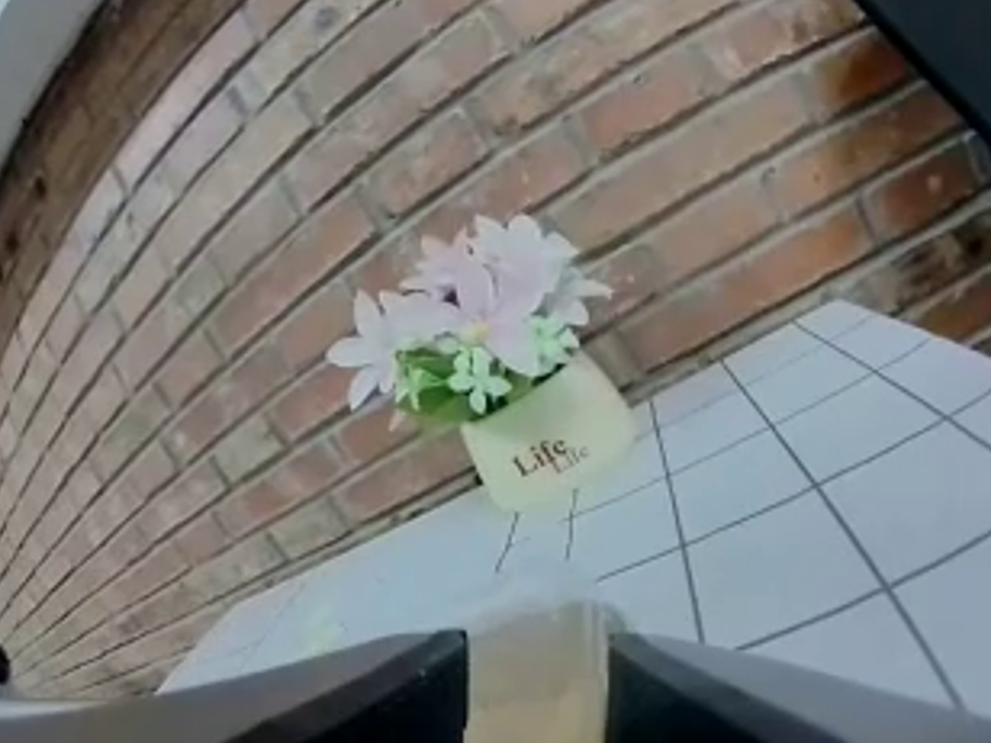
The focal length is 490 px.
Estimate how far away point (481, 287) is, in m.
0.272
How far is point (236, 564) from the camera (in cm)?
60.8
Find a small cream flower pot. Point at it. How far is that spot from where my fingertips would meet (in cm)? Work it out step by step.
Where the fingertips would meet: pixel (496, 634), depth ≈ 10.7 cm
Small cream flower pot: pixel (548, 451), depth ≈ 33.1 cm
Forward = object depth − fingertip depth = 33.1 − 10.7 = 22.4 cm
Right of the fingertips ≈ 2.2 cm
Down from the fingertips ≈ -2.1 cm
Distance = √(forward² + right² + down²) = √(22.4² + 2.2² + (-2.1)²) = 22.6 cm
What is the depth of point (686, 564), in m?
0.210
